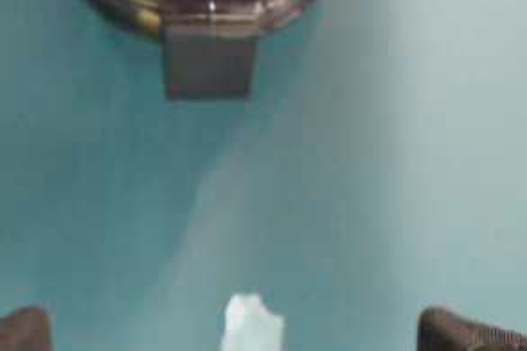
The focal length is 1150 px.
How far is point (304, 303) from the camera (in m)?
0.232
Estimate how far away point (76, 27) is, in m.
0.243
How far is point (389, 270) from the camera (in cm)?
23.5
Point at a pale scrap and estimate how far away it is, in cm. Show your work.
Location: (250, 337)
Opposite edges: (221, 337), (282, 344)
Span in pixels = sqrt((282 - 221)**2 + (344 - 337)**2) = 61 px
True span ~ 1.2 cm
Depth = focal length * true span / span in pixels = 1150 * 1.2 / 61 = 22.6 cm
